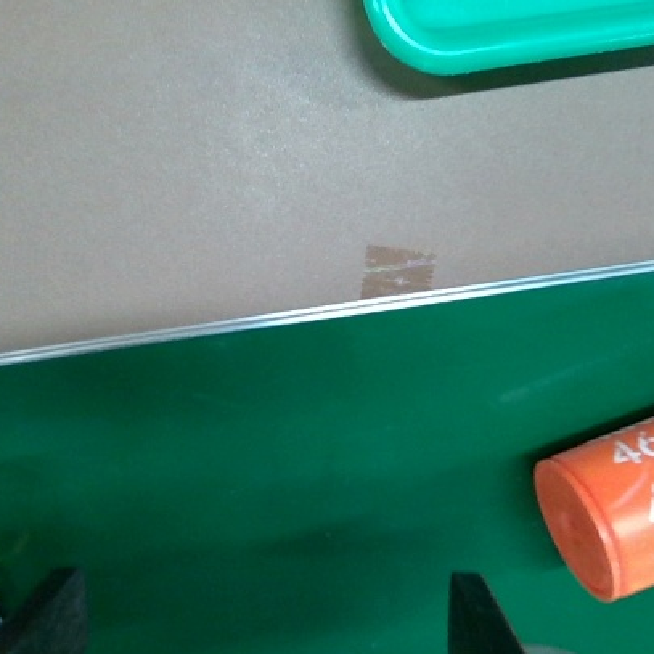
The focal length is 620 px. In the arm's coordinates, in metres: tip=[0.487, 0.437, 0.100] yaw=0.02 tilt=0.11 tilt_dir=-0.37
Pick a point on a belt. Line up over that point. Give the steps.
Belt: pixel (278, 441)
Spot straight below the gripper: (267, 529)
Error right in the picture ≈ 0.005 m
Error up in the picture ≈ 0.030 m
Picture right, in the arm's axes = (cos(yaw), sin(yaw)) = (cos(0.02), sin(0.02)) = (1.000, 0.020)
Picture up, in the arm's axes = (-sin(yaw), cos(yaw)) = (-0.020, 1.000)
Move = error right · picture right + error up · picture up = 0.005 · (1.000, 0.020) + 0.030 · (-0.020, 1.000) = (0.004, 0.030) m
New position = tip + move = (0.487, 0.437) + (0.004, 0.030) = (0.491, 0.467) m
Length of the move = √(0.004² + 0.030²) = 0.030 m
Lined up already (within 0.02 m)? 0.030 ≥ 0.02, so no
